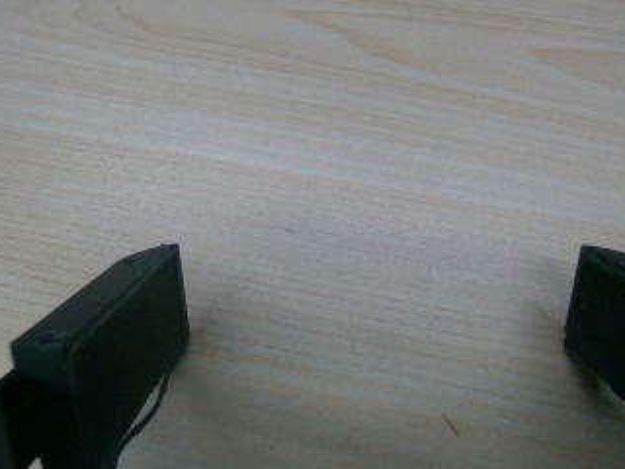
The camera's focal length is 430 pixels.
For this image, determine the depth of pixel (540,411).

8.8 cm.

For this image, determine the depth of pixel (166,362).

7.8 cm.

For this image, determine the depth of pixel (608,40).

14.2 cm.

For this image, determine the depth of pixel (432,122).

12.8 cm.

